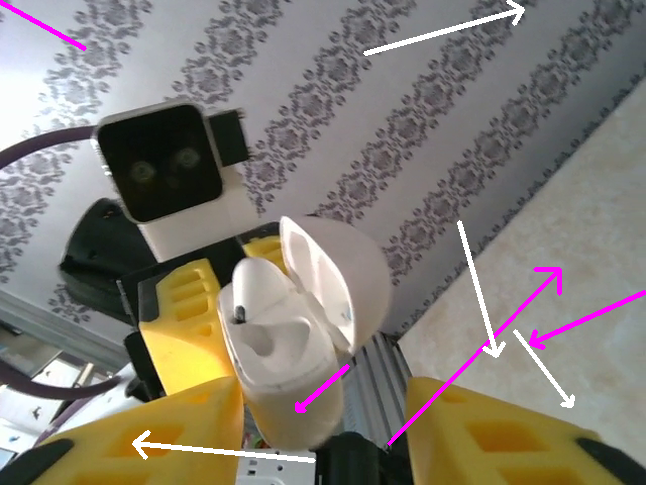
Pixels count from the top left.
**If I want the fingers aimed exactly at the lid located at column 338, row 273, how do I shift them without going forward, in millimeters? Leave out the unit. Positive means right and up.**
(2, 34)

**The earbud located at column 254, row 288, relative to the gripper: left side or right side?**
left

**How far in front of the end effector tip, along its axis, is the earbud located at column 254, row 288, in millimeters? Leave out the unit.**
10

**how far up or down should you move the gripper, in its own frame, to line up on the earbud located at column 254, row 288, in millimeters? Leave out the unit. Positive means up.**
24

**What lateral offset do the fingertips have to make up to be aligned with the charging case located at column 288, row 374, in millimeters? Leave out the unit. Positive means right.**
-8

